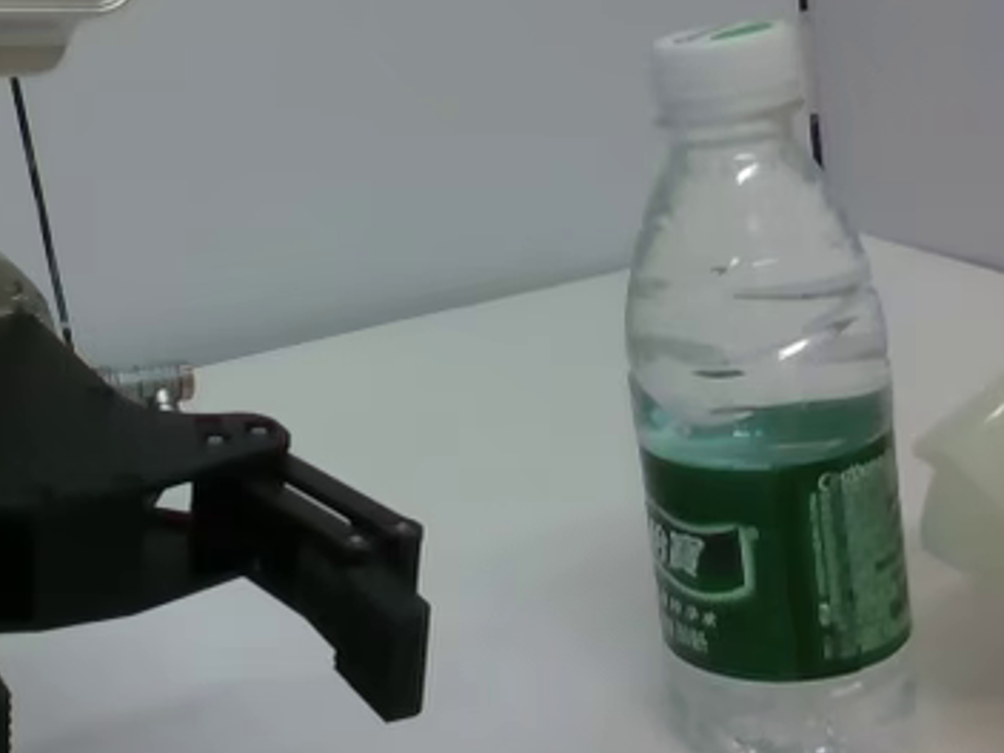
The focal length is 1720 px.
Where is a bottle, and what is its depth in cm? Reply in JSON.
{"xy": [754, 323], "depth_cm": 38.8}
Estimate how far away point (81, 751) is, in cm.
48.8
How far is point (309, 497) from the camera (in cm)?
32.8
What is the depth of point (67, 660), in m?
0.55
